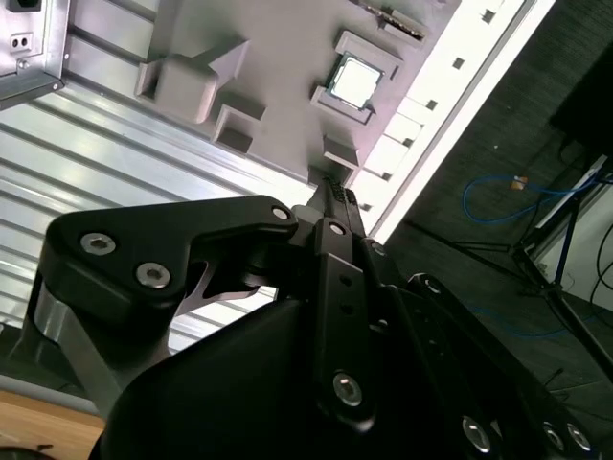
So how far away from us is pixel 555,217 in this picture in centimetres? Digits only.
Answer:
122.4
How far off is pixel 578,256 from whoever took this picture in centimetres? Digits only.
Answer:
128.1
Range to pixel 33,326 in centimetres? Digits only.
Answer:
8.2
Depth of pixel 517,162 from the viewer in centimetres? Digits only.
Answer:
126.2
